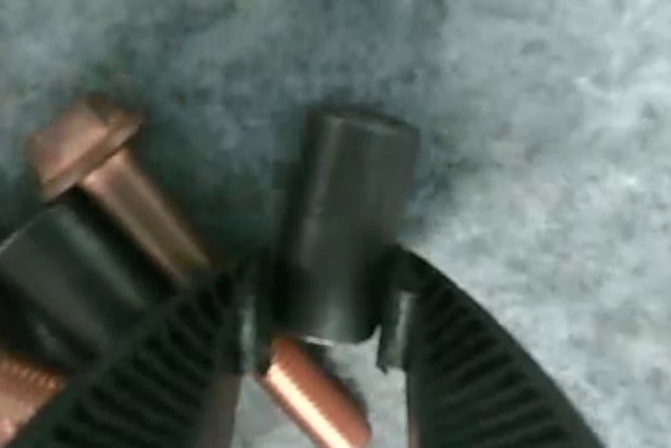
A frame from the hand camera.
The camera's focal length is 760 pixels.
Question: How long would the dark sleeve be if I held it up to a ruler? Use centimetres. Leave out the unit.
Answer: 3.5

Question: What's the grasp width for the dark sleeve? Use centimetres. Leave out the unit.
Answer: 1.7

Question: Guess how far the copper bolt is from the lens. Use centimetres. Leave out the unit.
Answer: 11.4

